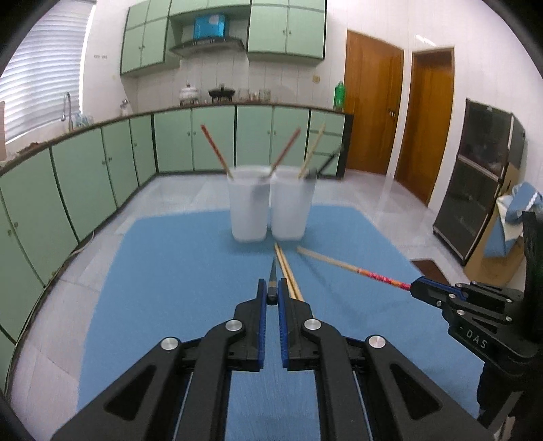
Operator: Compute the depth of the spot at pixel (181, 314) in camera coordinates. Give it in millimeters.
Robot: 247 millimeters
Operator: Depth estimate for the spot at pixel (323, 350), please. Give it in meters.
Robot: 0.060 meters
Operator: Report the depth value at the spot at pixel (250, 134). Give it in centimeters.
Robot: 192.9 centimeters
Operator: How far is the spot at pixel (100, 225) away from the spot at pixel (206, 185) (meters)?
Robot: 1.060 meters
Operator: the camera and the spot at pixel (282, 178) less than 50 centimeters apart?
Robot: yes
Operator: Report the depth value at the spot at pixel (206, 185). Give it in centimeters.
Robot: 190.6 centimeters
